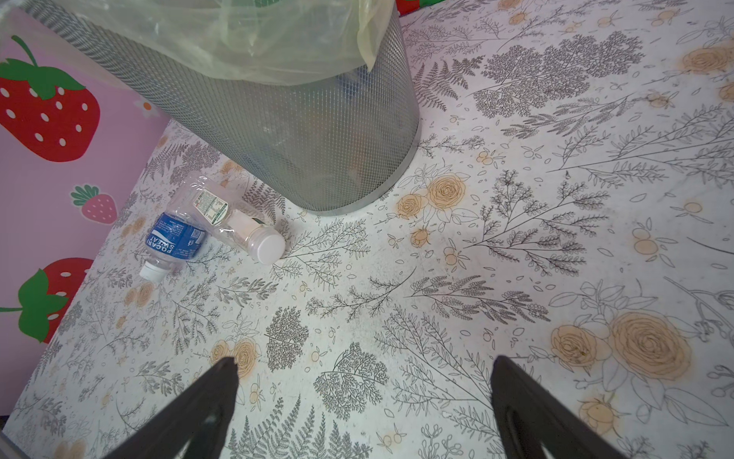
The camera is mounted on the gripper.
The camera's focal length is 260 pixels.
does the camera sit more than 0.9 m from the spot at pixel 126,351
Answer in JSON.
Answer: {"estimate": false}
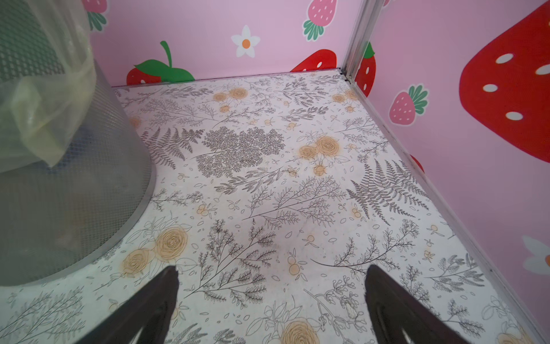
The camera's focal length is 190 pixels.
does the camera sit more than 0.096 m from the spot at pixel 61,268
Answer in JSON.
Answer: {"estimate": true}
